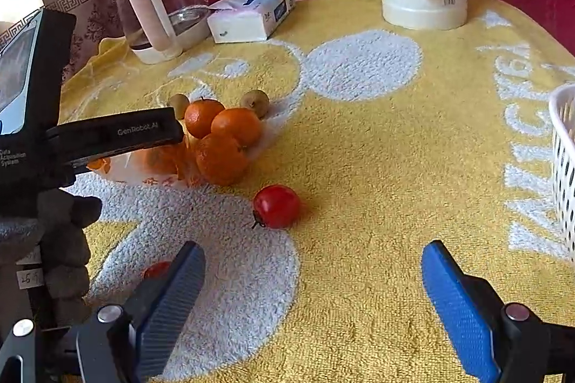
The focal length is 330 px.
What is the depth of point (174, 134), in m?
0.20
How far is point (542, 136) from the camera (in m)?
0.22
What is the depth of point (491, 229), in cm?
17.9
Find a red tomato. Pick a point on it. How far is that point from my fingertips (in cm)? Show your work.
Where the fingertips would meet: pixel (312, 250), depth ≈ 12.9 cm
Red tomato: pixel (276, 206), depth ≈ 20.1 cm
Ahead = object depth - fingertip depth = 20.1 - 12.9 = 7.2 cm
Right of the fingertips ≈ -2.1 cm
Down from the fingertips ≈ -0.7 cm
Total distance = √(ahead² + right² + down²) = √(7.2² + (-2.1)² + (-0.7)²) = 7.5 cm
